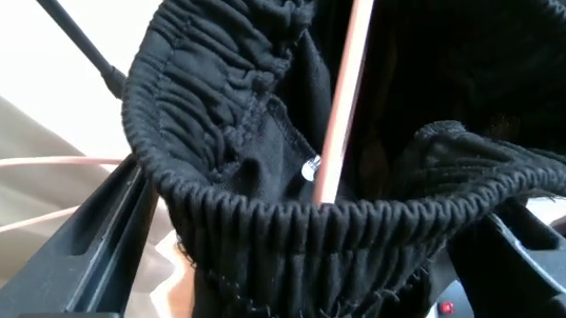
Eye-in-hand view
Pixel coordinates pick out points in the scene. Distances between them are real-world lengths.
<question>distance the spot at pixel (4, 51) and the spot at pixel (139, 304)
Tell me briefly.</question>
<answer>I get 766 millimetres.</answer>
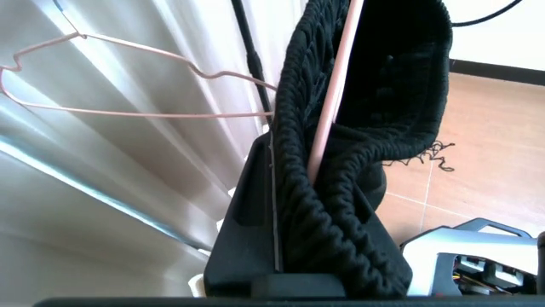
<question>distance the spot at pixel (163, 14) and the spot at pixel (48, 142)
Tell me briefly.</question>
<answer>I get 370 millimetres.</answer>
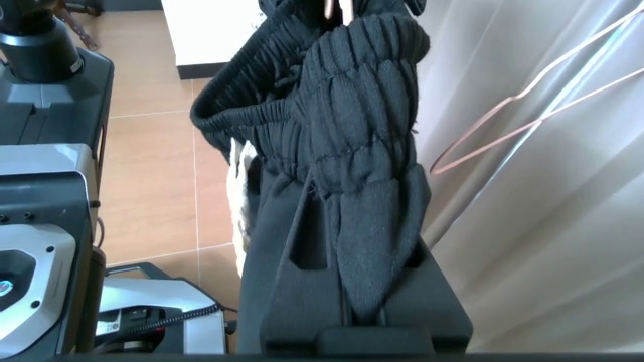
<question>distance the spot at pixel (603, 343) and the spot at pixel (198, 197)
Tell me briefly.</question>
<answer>I get 1332 millimetres.</answer>
